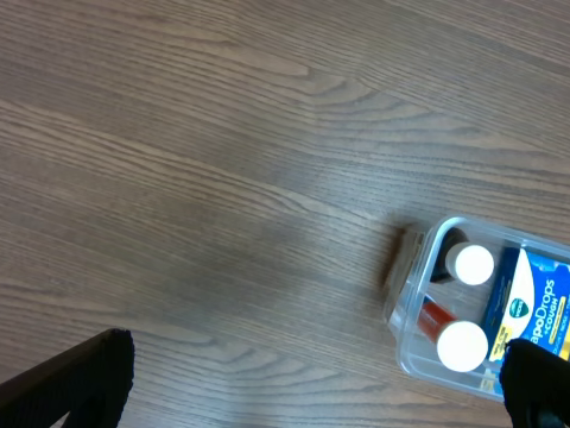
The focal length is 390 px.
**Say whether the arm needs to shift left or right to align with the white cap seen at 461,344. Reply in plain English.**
Relative to the end effector, the white cap seen at 461,344 falls on the right.

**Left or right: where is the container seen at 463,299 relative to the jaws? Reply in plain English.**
Relative to the end effector, the container seen at 463,299 falls on the right.

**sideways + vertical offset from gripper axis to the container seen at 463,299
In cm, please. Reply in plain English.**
Aligning the claw with the container seen at 463,299 in the end effector's frame takes 15.3 cm right and 18.3 cm down.

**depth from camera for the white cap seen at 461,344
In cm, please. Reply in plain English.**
The range from the camera to the white cap seen at 461,344 is 25.7 cm.

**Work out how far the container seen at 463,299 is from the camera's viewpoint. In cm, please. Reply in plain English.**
In this image, the depth of the container seen at 463,299 is roughly 40.1 cm.

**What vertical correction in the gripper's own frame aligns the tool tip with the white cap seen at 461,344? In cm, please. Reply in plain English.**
The up/down move of the end effector in its own frame that lines it up with the white cap seen at 461,344 is 11.8 cm down.

